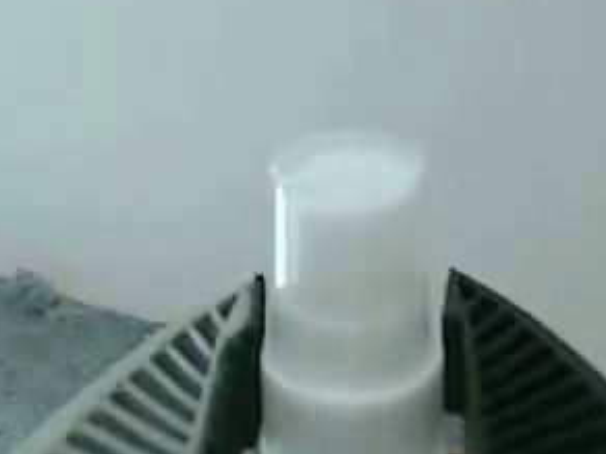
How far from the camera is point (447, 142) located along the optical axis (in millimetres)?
525

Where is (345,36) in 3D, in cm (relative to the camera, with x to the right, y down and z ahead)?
(2.3, -10.5, 51.1)

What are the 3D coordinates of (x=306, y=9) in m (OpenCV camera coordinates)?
(0.001, -0.120, 0.509)

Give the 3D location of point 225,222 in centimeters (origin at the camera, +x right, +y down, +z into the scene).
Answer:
(-4.7, -0.3, 57.6)

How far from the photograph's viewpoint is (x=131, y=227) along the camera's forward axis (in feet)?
1.94

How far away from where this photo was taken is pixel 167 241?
1.932 ft

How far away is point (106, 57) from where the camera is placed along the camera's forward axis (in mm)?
546

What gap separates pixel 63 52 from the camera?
1.806 feet

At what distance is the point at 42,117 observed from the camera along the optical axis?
57.1cm

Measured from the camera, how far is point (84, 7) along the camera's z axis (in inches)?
21.11

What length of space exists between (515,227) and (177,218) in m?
0.20

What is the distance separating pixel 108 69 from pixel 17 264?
15.5 cm

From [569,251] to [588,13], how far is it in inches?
5.60

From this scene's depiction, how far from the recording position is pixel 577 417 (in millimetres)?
95

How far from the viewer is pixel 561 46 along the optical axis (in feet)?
1.60

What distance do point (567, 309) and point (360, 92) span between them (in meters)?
0.18

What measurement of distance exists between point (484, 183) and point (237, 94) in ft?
0.50

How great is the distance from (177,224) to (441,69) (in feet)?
0.62
